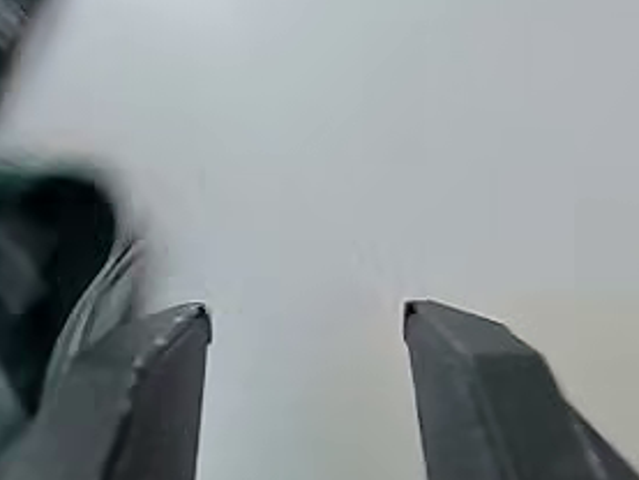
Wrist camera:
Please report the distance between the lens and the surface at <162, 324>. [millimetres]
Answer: 82 millimetres.
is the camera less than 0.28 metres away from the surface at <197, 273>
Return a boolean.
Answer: True
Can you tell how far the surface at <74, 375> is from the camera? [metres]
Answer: 0.068 metres.
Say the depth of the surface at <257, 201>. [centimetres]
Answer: 14.2 centimetres.
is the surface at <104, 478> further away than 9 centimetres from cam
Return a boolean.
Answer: False
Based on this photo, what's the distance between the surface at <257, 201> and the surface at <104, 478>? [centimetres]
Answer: 8.9 centimetres.
